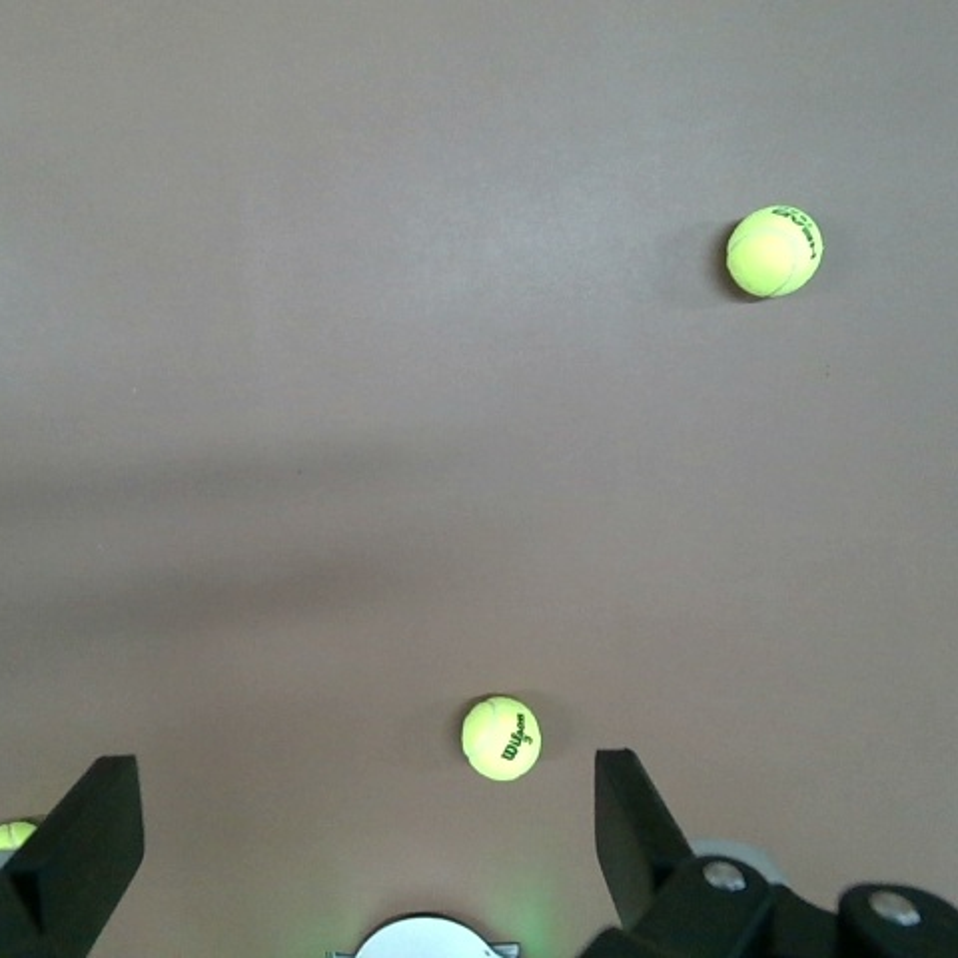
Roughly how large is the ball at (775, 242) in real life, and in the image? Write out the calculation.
True size ≈ 6.5 cm
Endpoints: (775, 206), (775, 296)
Size in pixels = 296 - 206 = 90 px
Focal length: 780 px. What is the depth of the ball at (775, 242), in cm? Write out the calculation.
Distance from the camera = focal length · true size / size in pixels = 780 · 6.5 / 90 = 56.3 cm
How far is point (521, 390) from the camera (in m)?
0.64
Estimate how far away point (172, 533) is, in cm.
67.2
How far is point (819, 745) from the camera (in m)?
0.70
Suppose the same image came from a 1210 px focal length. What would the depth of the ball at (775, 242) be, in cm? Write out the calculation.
Distance from the camera = focal length · true size / size in pixels = 1210 · 6.5 / 90 = 87.4 cm
